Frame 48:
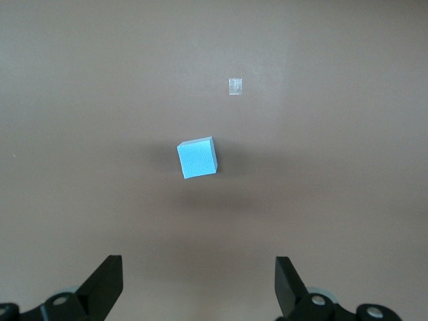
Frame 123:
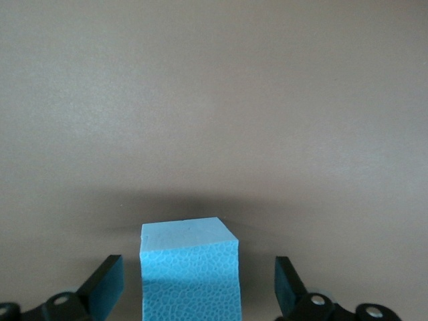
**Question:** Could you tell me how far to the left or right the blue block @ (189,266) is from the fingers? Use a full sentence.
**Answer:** The left/right gap between the gripper fingers and the blue block @ (189,266) measures 0.004 m left.

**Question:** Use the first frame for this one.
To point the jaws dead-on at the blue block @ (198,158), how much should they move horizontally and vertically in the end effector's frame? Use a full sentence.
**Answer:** The gripper is lined up with the blue block @ (198,158) once it moves 0.022 m left and 0.046 m up.

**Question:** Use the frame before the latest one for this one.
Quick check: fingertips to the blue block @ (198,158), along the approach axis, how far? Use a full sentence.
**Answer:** Looking down the gripper's axis, the fingertips are behind the blue block @ (198,158) by 0.298 m.

